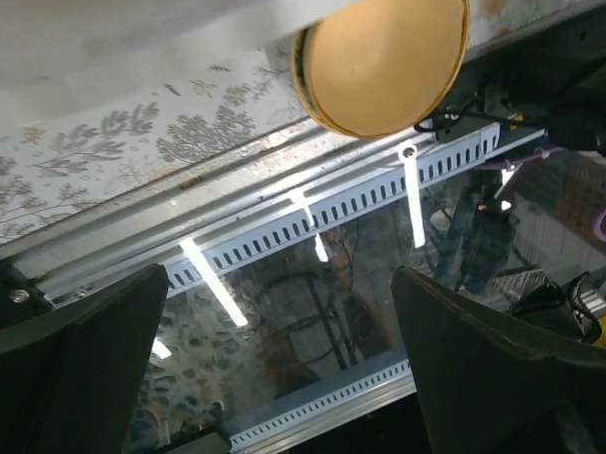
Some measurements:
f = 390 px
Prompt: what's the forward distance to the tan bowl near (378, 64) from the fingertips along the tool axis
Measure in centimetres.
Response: 19.6 centimetres.

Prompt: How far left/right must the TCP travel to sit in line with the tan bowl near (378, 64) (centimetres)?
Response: Right by 7.2 centimetres.

